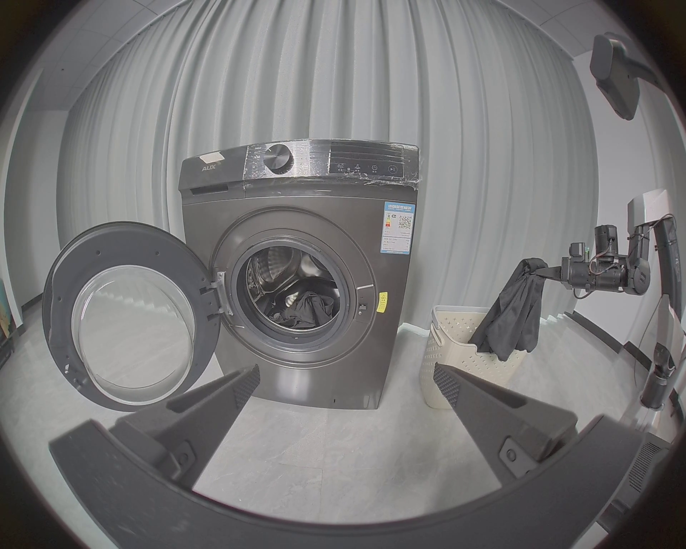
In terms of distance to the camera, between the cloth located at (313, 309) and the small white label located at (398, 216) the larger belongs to the cloth.
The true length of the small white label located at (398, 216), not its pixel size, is 11 cm.
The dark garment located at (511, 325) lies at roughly 36 cm from the camera.
